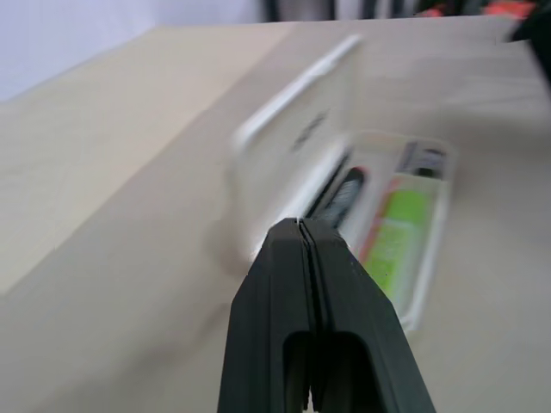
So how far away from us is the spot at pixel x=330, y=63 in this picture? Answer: About 19.8 cm.
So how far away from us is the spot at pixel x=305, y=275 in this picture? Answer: About 6.8 cm.
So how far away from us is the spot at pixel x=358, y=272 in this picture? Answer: About 7.0 cm.
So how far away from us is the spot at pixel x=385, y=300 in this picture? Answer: About 6.6 cm.
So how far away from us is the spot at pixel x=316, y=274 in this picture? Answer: About 6.8 cm.
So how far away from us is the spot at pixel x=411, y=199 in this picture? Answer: About 21.6 cm.
